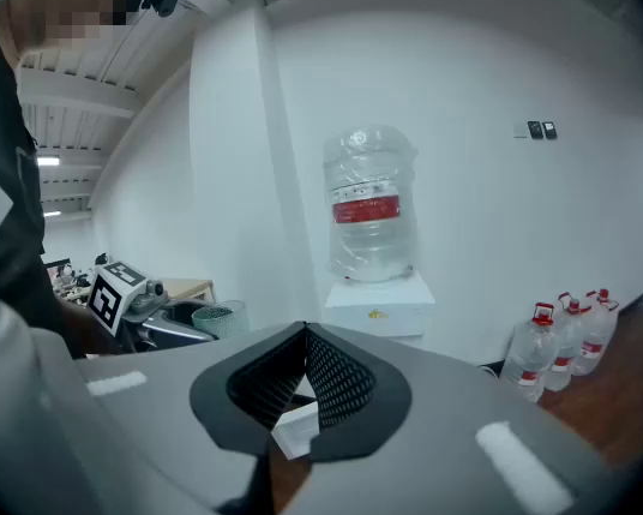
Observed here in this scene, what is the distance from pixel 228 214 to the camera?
31.04 inches

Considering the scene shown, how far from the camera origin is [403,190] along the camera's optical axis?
0.453 m

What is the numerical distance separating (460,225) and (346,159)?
67.1 cm

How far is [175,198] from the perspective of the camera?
1193mm

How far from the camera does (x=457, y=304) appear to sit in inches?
32.01

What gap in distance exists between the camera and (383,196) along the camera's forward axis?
440mm

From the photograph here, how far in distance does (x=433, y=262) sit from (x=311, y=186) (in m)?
0.712

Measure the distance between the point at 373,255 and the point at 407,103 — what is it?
0.798 meters

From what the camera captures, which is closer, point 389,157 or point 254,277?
point 389,157

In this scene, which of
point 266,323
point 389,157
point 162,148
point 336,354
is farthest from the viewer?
point 162,148

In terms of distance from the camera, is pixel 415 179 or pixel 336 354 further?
pixel 415 179

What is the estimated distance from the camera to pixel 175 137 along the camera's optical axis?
1056 mm

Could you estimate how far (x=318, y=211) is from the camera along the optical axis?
894 millimetres

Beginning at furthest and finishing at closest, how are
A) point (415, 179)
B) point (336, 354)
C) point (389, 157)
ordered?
point (415, 179)
point (389, 157)
point (336, 354)

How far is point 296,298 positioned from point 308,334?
2.307 feet

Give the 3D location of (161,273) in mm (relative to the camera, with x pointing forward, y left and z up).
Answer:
(1484, 1631, -199)

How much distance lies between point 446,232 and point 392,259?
0.483 meters

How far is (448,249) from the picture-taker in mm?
774

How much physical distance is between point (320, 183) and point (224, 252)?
60.3cm

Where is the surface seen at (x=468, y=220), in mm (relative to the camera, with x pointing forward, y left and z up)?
(718, -697, 159)

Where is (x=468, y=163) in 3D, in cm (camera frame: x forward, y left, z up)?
(65.5, -70.0, 42.0)

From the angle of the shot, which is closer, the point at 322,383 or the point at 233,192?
the point at 322,383

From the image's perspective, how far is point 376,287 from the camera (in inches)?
21.74
